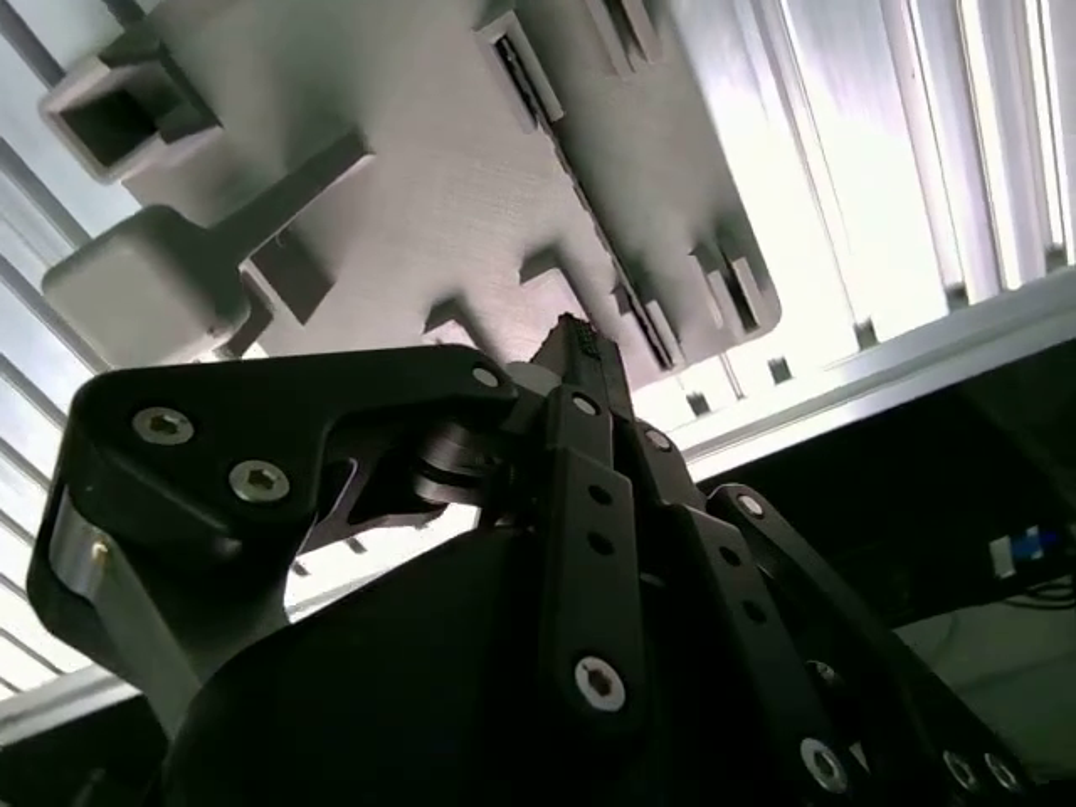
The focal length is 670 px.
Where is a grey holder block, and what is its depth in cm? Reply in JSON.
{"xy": [125, 110], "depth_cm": 22.6}
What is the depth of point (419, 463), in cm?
11.3
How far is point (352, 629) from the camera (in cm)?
6.7
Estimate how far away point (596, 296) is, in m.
0.28
